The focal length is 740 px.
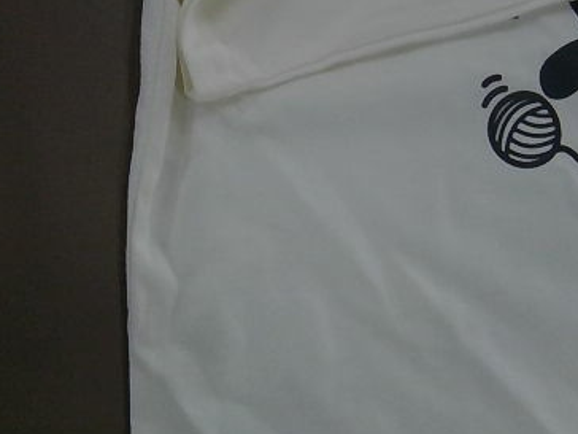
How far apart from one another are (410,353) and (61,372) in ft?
0.411

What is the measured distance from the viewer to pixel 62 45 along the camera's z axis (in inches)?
10.80

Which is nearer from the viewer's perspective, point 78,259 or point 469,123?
point 78,259

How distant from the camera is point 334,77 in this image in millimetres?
282

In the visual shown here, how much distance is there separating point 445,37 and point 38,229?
171 millimetres

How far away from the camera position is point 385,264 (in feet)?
0.912

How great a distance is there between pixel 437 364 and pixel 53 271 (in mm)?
144

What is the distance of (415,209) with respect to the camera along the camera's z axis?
28.2 centimetres

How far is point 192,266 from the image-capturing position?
270 mm

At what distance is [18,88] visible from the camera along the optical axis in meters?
0.271

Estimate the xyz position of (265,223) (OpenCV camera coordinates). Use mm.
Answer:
(-9, 2, 275)

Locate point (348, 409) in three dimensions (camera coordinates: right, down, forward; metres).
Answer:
(0.022, 0.070, 0.271)

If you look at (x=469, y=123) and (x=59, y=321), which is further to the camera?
(x=469, y=123)

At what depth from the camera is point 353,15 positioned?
28.5 cm

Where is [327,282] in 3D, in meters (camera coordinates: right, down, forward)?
(0.014, 0.024, 0.275)

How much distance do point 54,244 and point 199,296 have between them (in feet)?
0.180

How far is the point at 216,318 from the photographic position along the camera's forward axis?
26.9 centimetres

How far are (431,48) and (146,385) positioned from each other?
16.6cm

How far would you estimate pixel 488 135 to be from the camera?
288mm
